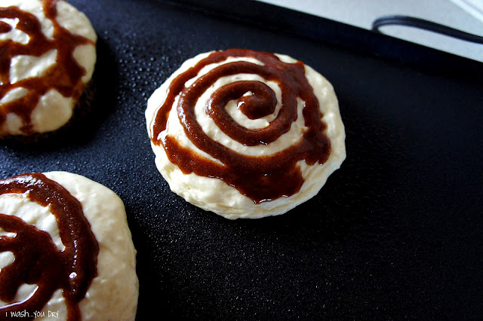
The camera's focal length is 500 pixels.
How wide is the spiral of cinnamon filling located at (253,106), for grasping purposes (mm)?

96 mm

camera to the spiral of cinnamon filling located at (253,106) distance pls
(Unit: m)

0.281 m

